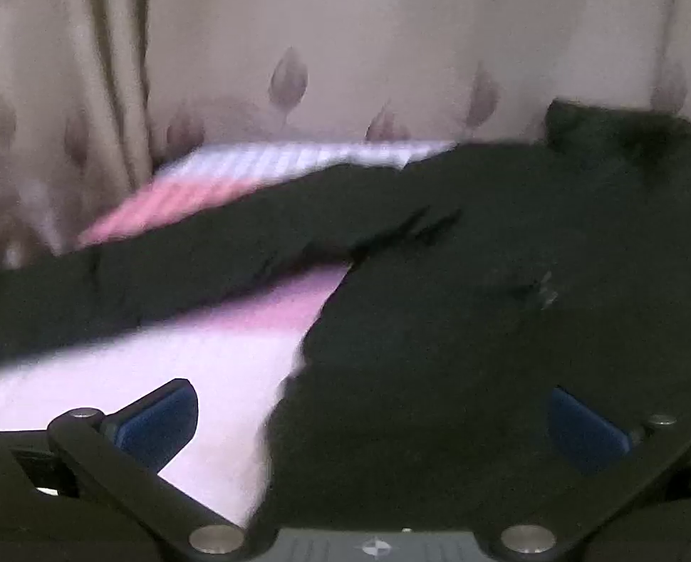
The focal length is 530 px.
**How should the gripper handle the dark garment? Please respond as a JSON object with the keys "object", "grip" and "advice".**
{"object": "dark garment", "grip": "gentle pinch at an edge", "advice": "Lift slowly and avoid pulling hard on the seams."}

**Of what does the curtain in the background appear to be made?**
Patterned fabric

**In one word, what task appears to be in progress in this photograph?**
Folding

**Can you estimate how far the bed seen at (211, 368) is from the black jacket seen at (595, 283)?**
roughly 27 centimetres

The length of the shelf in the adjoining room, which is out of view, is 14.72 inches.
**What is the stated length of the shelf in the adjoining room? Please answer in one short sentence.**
The shelf is stated to be 14.72 inches long.

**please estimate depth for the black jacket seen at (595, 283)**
35 centimetres or so.

